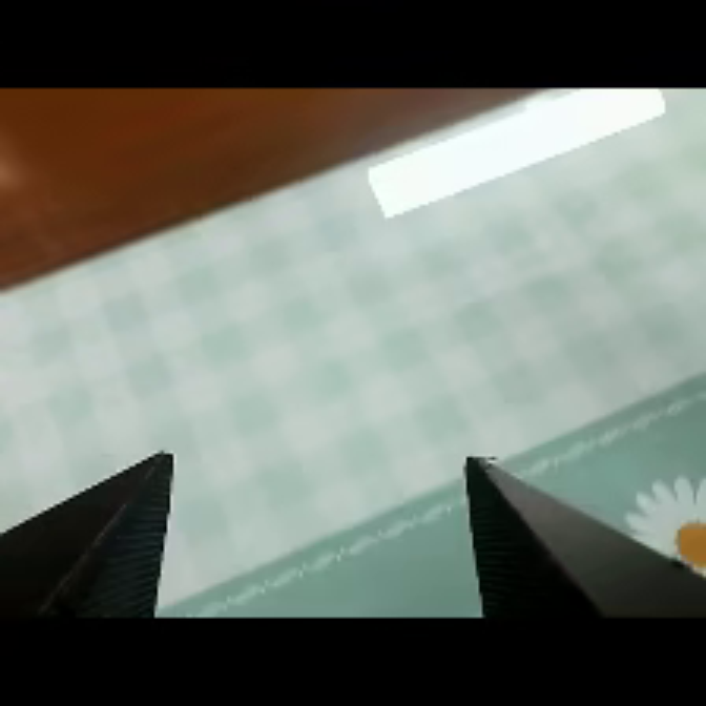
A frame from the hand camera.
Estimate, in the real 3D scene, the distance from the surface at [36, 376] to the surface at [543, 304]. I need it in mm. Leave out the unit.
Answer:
494
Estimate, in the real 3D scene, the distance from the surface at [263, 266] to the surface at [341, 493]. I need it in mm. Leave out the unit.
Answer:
249
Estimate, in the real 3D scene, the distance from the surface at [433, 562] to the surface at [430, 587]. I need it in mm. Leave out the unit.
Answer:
21
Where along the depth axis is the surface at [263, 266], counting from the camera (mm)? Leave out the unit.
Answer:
766
